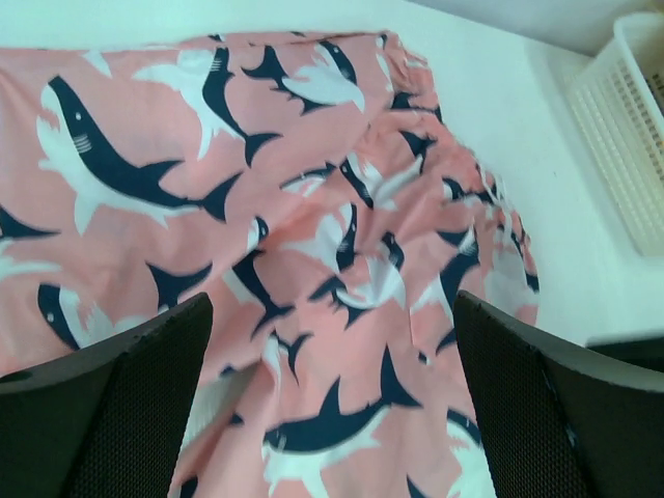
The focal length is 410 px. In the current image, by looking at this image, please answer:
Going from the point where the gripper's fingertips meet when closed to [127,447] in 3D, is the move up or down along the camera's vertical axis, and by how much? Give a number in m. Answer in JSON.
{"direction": "down", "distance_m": 0.026}

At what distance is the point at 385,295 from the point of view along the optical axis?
0.375 metres

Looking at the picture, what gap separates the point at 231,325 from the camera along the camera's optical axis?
12.25 inches

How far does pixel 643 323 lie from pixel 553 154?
0.863 feet

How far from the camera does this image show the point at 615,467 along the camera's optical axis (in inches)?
2.59

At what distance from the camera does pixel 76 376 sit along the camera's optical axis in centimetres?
7.8

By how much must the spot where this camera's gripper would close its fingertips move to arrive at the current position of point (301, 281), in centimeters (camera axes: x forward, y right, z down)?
(19.9, -2.1, 0.6)

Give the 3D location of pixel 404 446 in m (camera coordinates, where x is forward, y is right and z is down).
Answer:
(0.350, 0.067, 0.166)

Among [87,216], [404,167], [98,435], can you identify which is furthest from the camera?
[404,167]

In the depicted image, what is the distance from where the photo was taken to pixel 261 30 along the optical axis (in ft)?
1.412

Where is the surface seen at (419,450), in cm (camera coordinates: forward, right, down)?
(35.3, 8.1, 17.1)

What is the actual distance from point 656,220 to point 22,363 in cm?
73.9

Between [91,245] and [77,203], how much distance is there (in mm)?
35

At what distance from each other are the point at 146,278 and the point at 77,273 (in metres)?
0.049

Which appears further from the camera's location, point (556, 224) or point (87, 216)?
point (556, 224)

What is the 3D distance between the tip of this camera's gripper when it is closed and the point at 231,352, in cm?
17.2

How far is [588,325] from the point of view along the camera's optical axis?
50.7cm

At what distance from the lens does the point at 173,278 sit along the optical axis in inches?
12.10

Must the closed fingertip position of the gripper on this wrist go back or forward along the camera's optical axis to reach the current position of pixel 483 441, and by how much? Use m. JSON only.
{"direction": "back", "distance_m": 0.027}

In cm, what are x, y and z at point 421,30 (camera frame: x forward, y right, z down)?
(53.2, 12.5, -29.6)

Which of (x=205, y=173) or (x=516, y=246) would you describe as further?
(x=516, y=246)

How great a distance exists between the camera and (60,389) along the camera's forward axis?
71 millimetres

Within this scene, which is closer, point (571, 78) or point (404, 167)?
point (404, 167)

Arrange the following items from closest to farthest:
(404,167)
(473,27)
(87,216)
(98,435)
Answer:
(98,435), (87,216), (404,167), (473,27)

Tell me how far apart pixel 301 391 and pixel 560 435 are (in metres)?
0.271

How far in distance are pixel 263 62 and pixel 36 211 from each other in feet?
0.812

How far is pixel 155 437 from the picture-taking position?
4.15 inches
